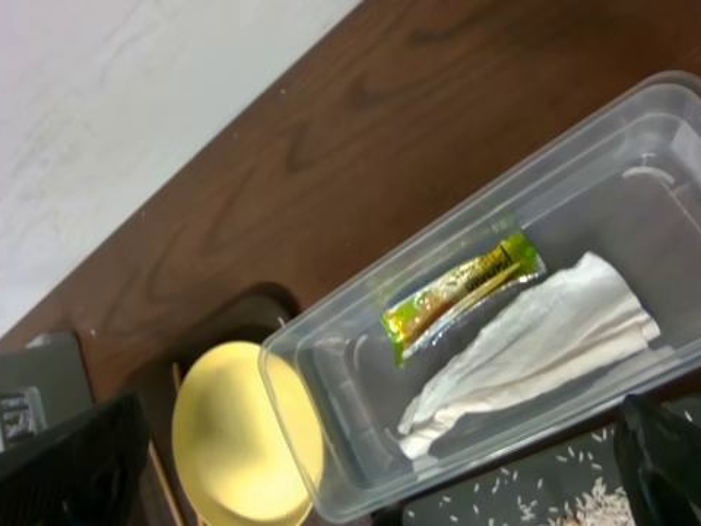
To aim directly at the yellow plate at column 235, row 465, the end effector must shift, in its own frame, down.
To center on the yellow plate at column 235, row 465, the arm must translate left.
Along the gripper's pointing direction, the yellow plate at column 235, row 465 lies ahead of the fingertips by 0.272 meters.
